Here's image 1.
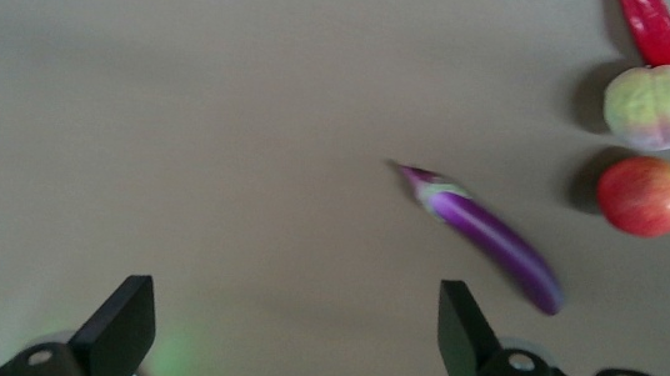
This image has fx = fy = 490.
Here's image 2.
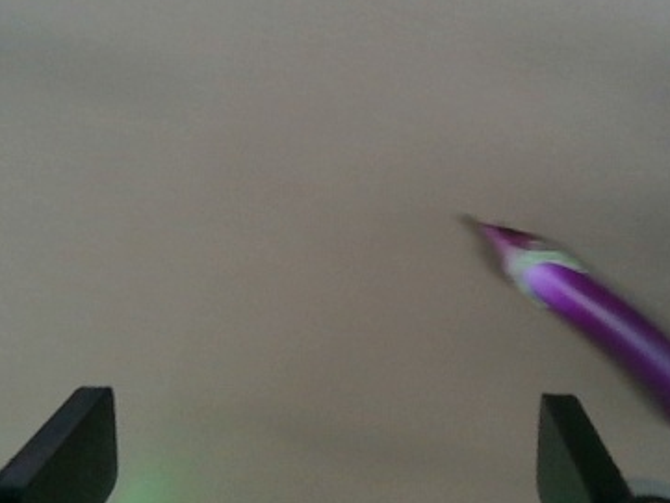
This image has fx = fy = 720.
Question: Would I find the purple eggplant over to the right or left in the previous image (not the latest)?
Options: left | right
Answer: right

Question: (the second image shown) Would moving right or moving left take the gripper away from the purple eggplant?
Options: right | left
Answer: left

